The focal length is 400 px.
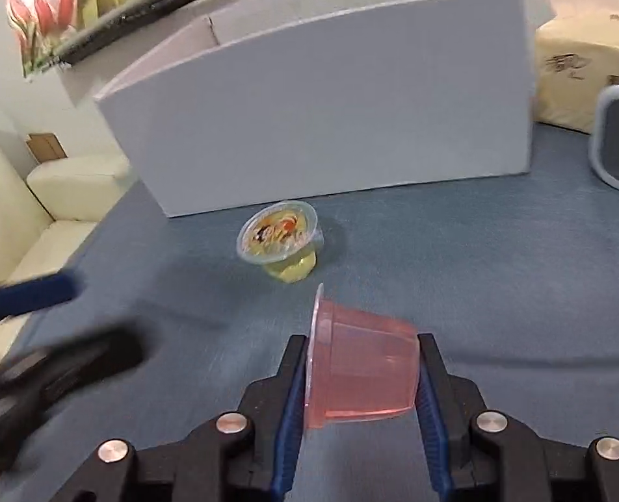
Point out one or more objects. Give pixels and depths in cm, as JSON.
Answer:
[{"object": "pink jelly cup", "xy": [361, 376], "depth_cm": 9.7}, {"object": "white box", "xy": [326, 114], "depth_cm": 22.7}]

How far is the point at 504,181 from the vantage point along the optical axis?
0.748 feet

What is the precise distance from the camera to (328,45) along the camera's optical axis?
19.4cm

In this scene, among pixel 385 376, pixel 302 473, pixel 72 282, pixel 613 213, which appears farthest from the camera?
pixel 72 282

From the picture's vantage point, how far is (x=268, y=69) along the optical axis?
212 millimetres

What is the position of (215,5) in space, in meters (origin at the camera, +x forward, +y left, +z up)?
(0.495, 0.147, 0.355)

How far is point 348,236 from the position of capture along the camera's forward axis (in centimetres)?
24.1

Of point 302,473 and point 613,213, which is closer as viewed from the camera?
point 302,473

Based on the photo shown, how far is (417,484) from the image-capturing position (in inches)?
5.22

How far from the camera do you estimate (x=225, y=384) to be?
196 mm

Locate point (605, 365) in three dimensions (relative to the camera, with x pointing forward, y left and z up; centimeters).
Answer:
(13.2, -12.5, -5.1)

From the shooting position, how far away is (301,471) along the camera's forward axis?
0.15 metres

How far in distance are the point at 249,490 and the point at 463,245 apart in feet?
0.58

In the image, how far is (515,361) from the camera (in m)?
0.15

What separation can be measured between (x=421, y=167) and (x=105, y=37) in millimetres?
653

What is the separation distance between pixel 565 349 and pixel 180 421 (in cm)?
19.0

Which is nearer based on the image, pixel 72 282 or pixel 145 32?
pixel 72 282

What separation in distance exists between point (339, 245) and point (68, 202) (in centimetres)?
106.6
